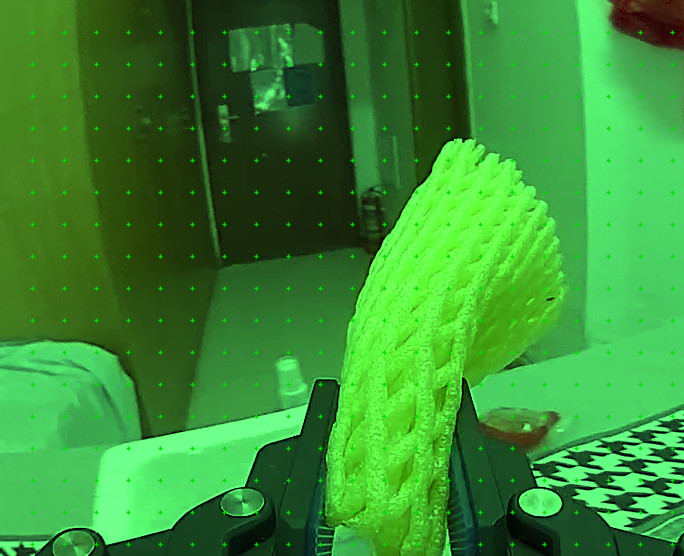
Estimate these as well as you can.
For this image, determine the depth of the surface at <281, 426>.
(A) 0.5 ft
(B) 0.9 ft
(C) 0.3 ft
B
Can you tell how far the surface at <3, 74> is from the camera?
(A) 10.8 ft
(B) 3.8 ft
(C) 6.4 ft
B
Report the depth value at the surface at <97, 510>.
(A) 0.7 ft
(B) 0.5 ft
A
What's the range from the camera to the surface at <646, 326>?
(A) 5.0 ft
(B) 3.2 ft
A
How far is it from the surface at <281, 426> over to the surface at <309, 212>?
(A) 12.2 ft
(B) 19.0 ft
A
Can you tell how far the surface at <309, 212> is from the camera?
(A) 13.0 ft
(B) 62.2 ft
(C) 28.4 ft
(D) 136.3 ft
A
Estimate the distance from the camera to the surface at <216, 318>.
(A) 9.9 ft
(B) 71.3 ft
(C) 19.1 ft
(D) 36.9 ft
A
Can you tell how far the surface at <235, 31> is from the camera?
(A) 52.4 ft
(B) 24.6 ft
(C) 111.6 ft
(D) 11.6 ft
D
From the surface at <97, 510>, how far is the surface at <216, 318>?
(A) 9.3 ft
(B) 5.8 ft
A
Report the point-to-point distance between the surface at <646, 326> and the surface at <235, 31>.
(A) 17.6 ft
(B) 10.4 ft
B
